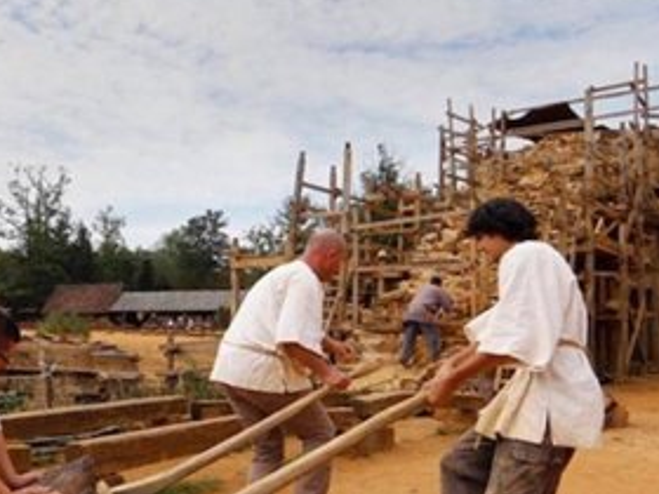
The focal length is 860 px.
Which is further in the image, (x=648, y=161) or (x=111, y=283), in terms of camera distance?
(x=111, y=283)

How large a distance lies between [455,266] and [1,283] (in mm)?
35708

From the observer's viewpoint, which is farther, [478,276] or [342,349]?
[478,276]

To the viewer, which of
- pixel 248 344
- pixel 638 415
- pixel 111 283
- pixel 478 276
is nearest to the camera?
pixel 248 344

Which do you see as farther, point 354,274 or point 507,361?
point 354,274

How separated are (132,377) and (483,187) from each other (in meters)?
8.87

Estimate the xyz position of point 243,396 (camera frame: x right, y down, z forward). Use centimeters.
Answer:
(-47, 80, 453)

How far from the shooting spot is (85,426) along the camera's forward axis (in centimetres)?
650

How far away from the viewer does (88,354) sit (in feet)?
45.0

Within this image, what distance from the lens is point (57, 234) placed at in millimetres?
45882

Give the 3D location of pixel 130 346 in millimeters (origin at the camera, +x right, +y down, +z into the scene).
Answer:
(-6199, 3116, 25959)

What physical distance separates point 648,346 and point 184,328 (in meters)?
24.8

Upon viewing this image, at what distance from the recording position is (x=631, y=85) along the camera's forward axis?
18203 mm

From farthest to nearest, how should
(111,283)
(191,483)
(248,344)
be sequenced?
(111,283) → (191,483) → (248,344)

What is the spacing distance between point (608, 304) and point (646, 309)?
5.92 ft

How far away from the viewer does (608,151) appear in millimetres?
17739

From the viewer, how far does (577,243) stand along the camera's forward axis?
604 inches

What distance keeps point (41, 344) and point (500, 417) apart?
442 inches

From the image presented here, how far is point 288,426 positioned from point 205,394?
737 cm

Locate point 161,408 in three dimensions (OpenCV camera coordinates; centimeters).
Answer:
(-150, 143, 746)

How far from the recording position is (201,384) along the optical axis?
12.6m

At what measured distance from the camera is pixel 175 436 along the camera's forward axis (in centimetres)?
610

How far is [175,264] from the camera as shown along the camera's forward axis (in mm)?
55329
